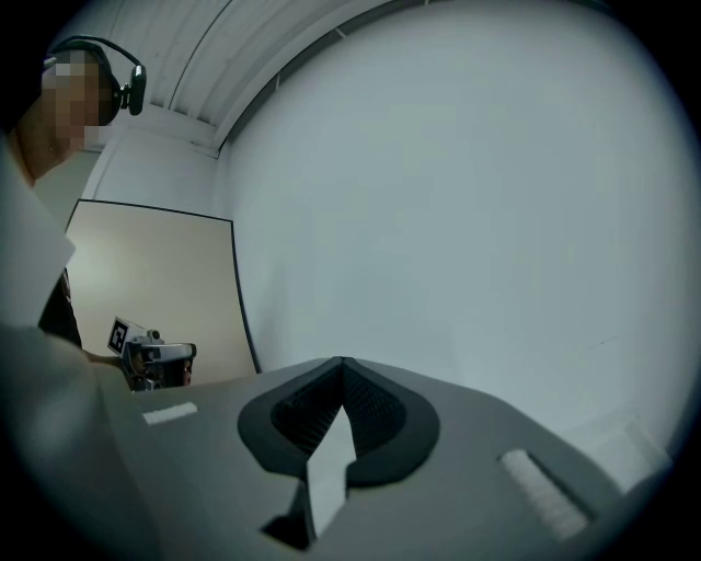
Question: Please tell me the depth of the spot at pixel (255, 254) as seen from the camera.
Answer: around 706 mm

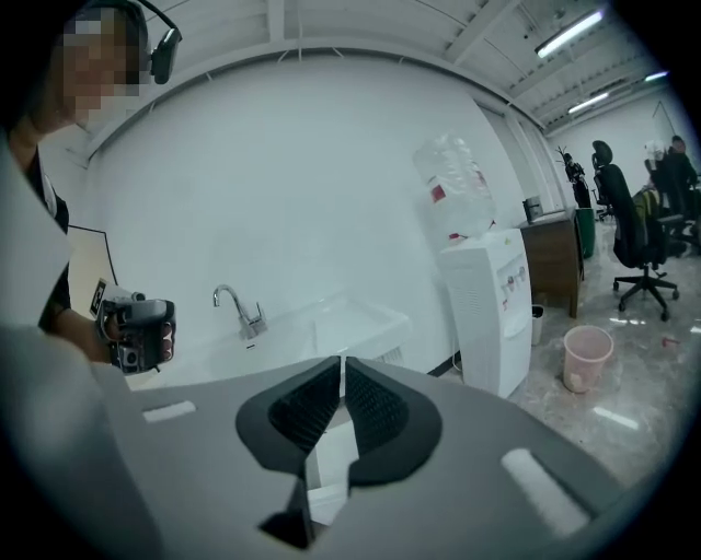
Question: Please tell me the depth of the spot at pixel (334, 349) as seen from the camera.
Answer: around 316 mm

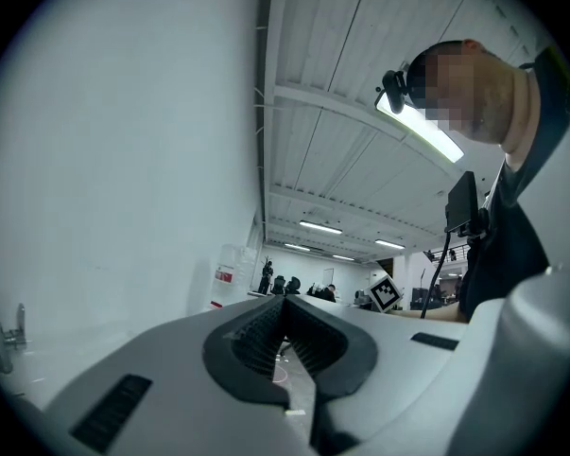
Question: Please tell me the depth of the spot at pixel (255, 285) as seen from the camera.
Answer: around 5096 mm

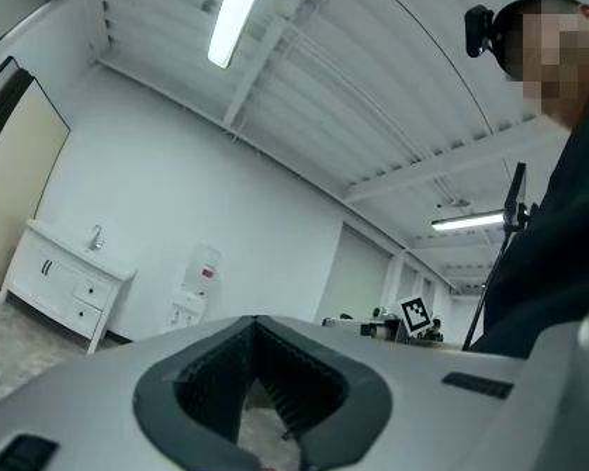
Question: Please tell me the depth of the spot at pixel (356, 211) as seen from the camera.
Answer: around 3304 mm

